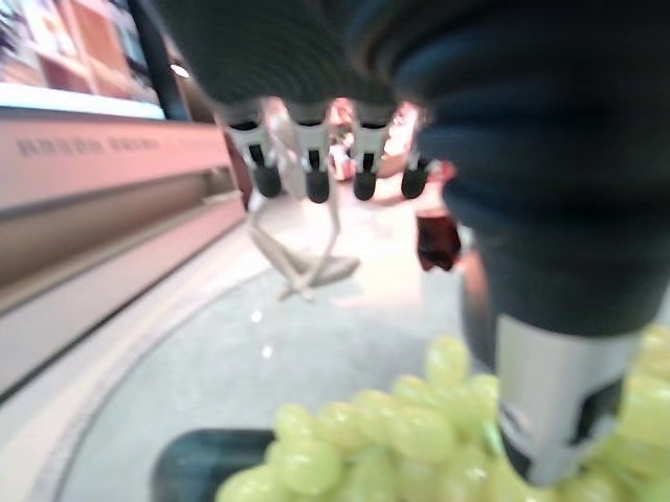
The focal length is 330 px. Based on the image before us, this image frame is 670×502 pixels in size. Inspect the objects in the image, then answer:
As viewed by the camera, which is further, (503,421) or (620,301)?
(503,421)

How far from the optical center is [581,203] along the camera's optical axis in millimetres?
46

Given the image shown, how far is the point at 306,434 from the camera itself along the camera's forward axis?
6.42 inches

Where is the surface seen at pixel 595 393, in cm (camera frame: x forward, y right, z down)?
(6.4, 4.9, 2.4)

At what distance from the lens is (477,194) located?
0.177 ft

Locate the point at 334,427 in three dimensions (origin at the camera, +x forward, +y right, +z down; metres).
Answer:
(0.160, -0.004, 0.076)

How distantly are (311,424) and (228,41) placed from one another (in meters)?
0.164

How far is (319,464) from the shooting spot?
5.65 inches

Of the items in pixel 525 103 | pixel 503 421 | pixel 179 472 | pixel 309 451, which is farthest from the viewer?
pixel 179 472

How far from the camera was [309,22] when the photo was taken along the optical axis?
0.212ft

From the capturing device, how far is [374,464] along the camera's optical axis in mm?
143

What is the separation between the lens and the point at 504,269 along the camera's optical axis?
57 mm

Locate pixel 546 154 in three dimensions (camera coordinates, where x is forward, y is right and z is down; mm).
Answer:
(45, 28, -16)

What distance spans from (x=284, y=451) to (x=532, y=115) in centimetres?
15.5

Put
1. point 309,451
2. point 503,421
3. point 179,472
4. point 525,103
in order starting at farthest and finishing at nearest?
point 179,472, point 309,451, point 503,421, point 525,103

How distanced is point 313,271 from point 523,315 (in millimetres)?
337

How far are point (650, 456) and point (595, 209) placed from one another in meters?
0.110

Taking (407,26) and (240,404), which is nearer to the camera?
(407,26)

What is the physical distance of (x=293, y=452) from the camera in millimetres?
147

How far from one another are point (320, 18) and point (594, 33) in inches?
1.81

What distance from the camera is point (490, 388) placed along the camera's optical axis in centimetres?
13.3

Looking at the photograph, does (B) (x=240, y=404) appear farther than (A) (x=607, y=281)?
Yes

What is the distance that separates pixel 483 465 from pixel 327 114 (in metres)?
0.150
